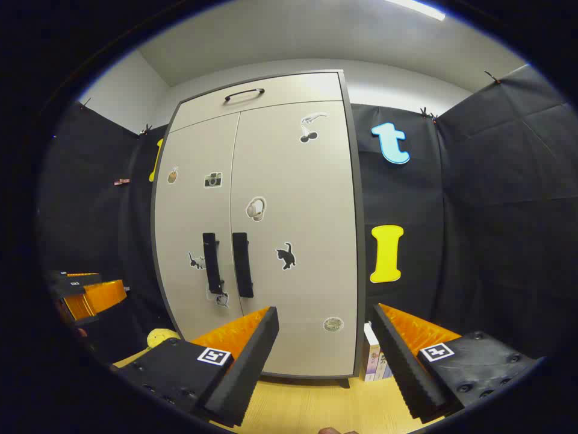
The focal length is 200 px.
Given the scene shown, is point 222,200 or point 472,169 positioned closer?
point 222,200

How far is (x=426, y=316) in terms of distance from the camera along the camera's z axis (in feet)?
2.37

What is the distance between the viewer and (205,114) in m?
0.44

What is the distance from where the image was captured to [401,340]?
0.07 m

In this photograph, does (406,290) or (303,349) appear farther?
(406,290)

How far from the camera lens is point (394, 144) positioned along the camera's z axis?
0.78m

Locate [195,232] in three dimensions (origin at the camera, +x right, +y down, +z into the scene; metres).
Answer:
(-0.217, 0.038, 0.406)

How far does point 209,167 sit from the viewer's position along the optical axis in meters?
0.41

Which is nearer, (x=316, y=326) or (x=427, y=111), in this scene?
(x=316, y=326)

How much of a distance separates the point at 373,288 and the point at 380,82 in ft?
4.61

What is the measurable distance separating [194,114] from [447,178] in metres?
1.13

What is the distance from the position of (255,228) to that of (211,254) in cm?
10.9

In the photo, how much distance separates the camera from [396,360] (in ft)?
0.20

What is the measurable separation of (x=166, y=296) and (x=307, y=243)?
44.7 cm

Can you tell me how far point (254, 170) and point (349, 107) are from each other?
267mm

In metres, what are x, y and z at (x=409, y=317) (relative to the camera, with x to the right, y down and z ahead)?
(0.078, 0.078, 0.094)

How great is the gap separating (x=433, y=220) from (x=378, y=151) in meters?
0.47

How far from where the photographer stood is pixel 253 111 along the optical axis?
0.40 meters

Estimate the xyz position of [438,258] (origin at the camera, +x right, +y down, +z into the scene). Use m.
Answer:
(0.735, 0.240, 0.730)

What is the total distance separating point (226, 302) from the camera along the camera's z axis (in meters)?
0.38

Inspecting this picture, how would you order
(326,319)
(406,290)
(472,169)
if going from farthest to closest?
(406,290) > (472,169) > (326,319)

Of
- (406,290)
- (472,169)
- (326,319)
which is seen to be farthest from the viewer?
(406,290)

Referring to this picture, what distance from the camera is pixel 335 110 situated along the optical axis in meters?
0.36
